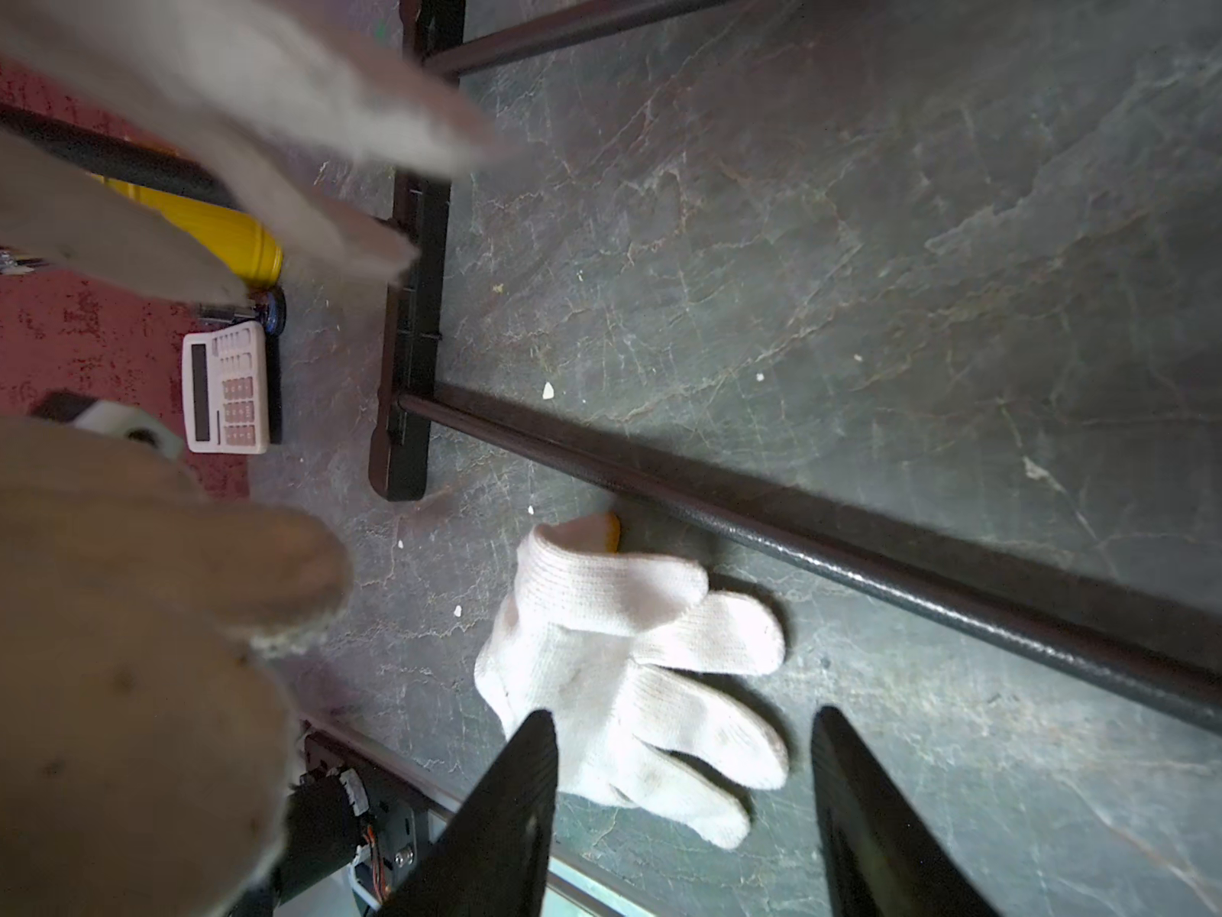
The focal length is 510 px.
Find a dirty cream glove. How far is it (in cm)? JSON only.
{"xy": [606, 619], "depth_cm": 19.0}
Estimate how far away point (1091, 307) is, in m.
0.14
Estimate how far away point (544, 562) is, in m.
0.19
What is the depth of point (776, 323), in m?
0.20
